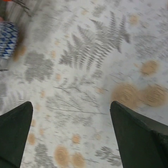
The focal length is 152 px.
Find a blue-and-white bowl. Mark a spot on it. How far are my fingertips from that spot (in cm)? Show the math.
Where the fingertips would meet: at (71, 104), depth ≈ 14.9 cm
Blue-and-white bowl: at (5, 39), depth ≈ 40.2 cm
Ahead = object depth - fingertip depth = 40.2 - 14.9 = 25.3 cm
Right of the fingertips ≈ -17.6 cm
Down from the fingertips ≈ -14.2 cm
Straight-line distance = sqrt(ahead^2 + right^2 + down^2) = sqrt(25.3^2 + (-17.6)^2 + (-14.2)^2) = 33.9 cm
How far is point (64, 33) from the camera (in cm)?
33.1
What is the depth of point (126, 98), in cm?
22.5
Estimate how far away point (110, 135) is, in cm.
23.5
